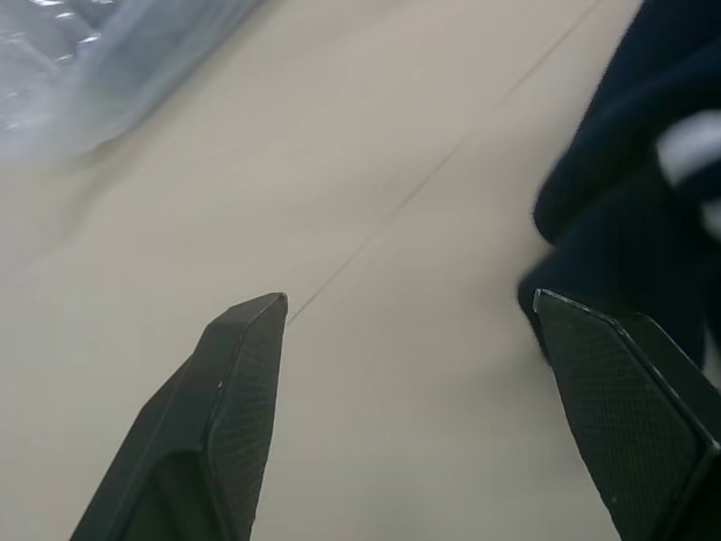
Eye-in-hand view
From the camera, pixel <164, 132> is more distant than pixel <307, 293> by 12.9 cm.
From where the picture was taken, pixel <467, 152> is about 20.4 cm away.
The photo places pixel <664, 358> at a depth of 6.6 cm.
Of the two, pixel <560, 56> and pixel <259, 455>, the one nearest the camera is pixel <259, 455>.
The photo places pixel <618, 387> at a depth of 7.1 cm.
